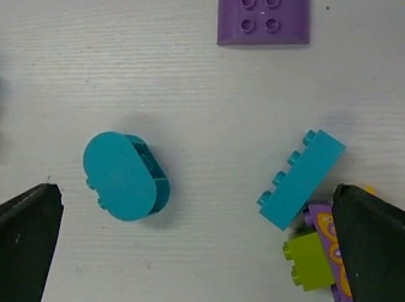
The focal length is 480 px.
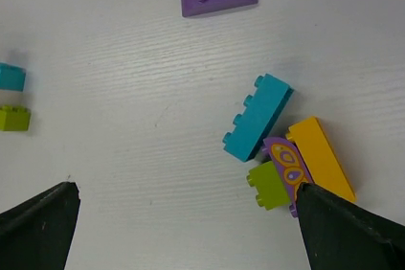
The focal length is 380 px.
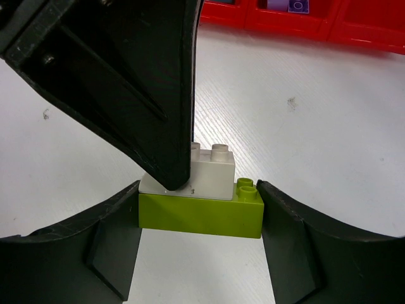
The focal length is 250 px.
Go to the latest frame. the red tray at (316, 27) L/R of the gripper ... right
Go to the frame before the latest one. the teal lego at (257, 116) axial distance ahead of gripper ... 10.5 centimetres
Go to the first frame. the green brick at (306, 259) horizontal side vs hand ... right
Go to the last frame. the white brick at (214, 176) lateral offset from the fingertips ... right: 0.7 centimetres
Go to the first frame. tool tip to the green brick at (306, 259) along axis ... 4.4 centimetres
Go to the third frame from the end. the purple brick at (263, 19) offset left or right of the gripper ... right: 4.4 centimetres
